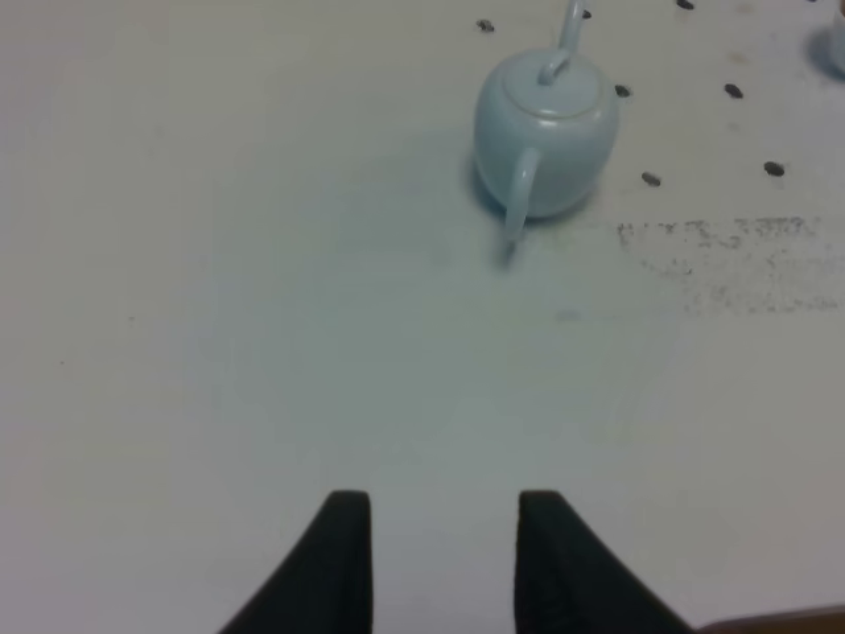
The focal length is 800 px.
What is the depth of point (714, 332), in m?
0.375
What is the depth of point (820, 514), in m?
0.329
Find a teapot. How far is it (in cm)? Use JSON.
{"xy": [547, 108], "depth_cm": 35.6}
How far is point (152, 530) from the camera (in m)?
0.322
